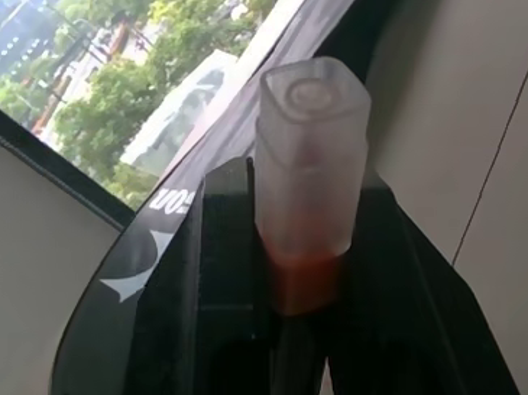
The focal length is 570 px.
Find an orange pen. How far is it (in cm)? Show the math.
Position in the image: (308, 190)
Endpoints: (300, 312), (316, 58)
Apparent span = √((316 − 300)² + (312 − 58)²) = 255 px
Actual span ≈ 3.0 cm
Distance from the camera = focal length × actual span ÷ apparent span = 570 × 3.0 ÷ 255 = 6.7 cm
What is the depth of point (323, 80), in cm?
6.5
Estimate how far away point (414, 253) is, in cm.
6.6
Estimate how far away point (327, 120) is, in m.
0.06
